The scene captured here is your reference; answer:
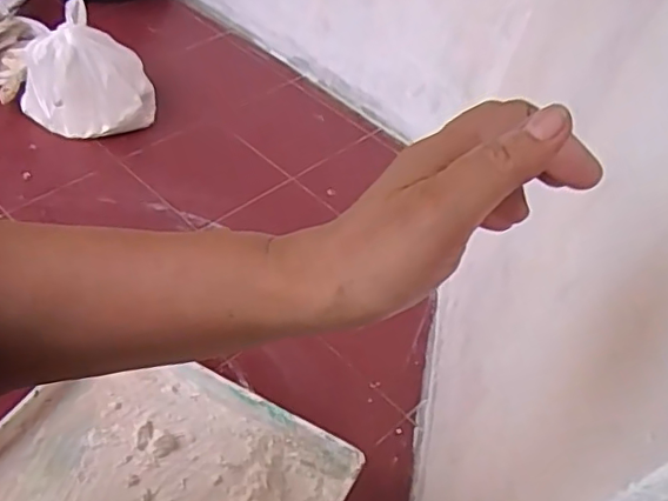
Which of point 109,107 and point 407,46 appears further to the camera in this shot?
point 407,46

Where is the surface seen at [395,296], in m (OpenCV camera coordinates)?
(0.022, 0.018, 0.247)

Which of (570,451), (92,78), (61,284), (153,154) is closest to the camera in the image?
(61,284)

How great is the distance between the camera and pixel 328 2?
1199mm

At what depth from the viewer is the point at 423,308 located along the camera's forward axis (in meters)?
0.923

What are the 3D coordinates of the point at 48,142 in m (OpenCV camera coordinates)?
(-0.460, -0.173, 1.020)

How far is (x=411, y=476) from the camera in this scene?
2.511ft

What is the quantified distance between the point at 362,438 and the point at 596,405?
42.4 cm

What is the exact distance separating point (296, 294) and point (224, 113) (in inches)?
36.92

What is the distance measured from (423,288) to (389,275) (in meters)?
0.016

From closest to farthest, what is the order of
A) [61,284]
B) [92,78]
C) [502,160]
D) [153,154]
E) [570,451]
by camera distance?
1. [502,160]
2. [61,284]
3. [570,451]
4. [92,78]
5. [153,154]

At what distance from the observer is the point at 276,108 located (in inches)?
46.93

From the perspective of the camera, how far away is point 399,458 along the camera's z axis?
0.775 metres

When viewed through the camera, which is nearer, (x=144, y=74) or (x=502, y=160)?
(x=502, y=160)

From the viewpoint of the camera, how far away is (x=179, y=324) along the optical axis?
280 mm

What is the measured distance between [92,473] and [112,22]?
83.6 centimetres

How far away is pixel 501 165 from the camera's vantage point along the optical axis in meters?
0.244

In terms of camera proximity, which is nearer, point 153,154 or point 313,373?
point 313,373

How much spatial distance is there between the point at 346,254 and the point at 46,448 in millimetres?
561

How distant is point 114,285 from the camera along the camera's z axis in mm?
285

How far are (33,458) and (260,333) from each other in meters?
0.509

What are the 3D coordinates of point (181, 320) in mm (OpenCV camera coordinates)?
(-67, 31, 279)

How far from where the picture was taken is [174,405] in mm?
733
